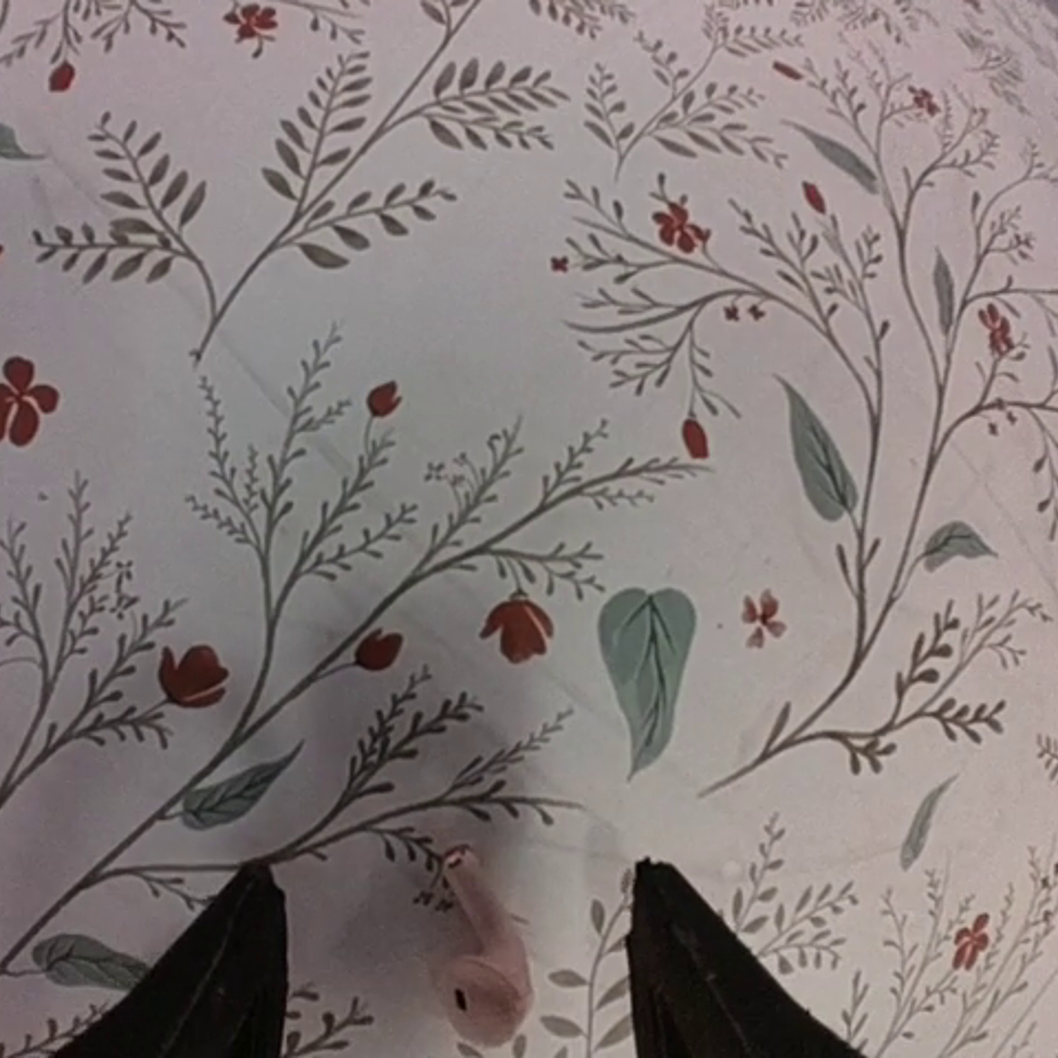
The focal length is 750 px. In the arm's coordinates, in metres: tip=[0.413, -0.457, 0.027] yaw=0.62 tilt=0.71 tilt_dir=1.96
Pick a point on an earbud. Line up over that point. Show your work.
Earbud: at (486, 979)
Where the gripper would land: (431, 864)
Gap right in the image ≈ 0.009 m
Gap up in the image ≈ -0.022 m
Image right, in the arm's axes = (cos(yaw), sin(yaw)) = (cos(0.62), sin(0.62)) = (0.814, 0.581)
Image up, in the arm's axes = (-sin(yaw), cos(yaw)) = (-0.581, 0.814)
Move = gap right * image right + gap up * image up = 0.009 * (0.814, 0.581) + (-0.022) * (-0.581, 0.814) = (0.020, -0.013) m
Goal = tip + move = (0.413, -0.457) + (0.020, -0.013) = (0.433, -0.470) m
Length of the move = sqrt(0.020^2 + (-0.013)^2) = 0.024 m
Lined up before moving (within 0.02 m)? 0.024 >= 0.02, so no
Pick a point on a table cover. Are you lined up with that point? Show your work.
Table cover: at (422, 289)
Where the gripper would land: (431, 864)
Gap right in the image ≈ -0.003 m
Gap up in the image ≈ 0.104 m
Image right, in the arm's axes = (cos(yaw), sin(yaw)) = (cos(0.62), sin(0.62)) = (0.814, 0.581)
Image up, in the arm's axes = (-sin(yaw), cos(yaw)) = (-0.581, 0.814)
Move = gap right * image right + gap up * image up = -0.003 * (0.814, 0.581) + 0.104 * (-0.581, 0.814) = (-0.063, 0.083) m
Goal = tip + move = (0.413, -0.457) + (-0.063, 0.083) = (0.350, -0.374) m
Length of the move = sqrt((-0.063)^2 + 0.083^2) = 0.104 m
Lined up (within 0.02 m)? 0.104 >= 0.02, so no
